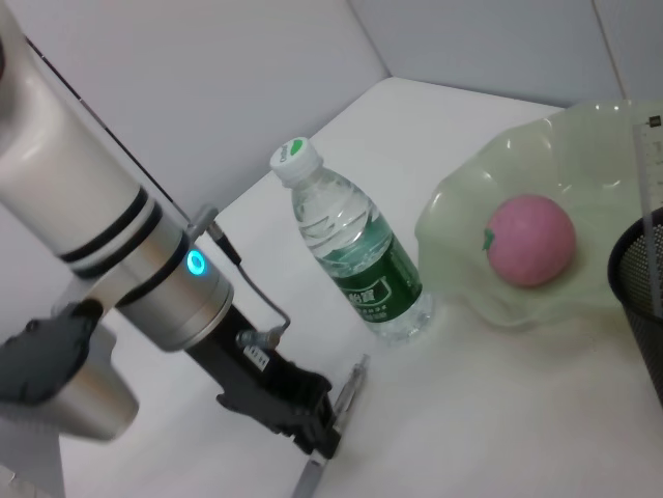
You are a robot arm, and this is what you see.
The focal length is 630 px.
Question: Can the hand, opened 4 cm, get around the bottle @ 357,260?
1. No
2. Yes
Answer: 1

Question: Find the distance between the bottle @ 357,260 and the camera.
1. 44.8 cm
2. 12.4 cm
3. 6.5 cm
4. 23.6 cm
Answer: 1

